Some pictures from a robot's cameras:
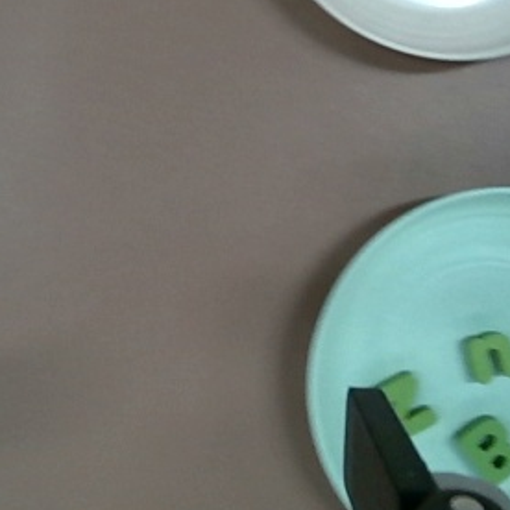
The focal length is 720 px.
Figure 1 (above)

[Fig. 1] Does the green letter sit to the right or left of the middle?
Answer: Right
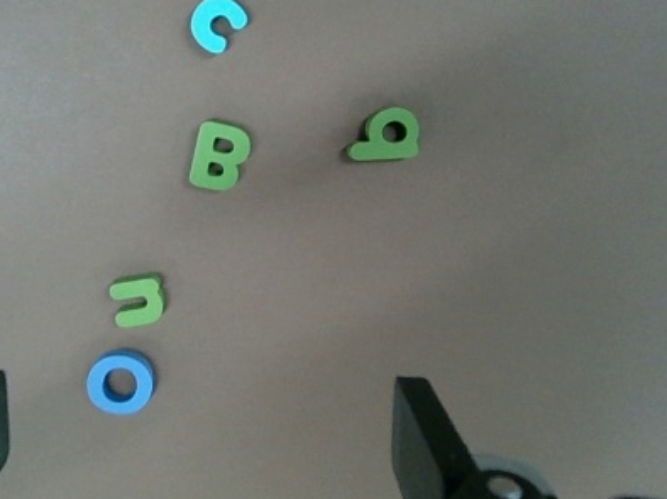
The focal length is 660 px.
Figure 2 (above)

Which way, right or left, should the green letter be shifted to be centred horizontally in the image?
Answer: Right
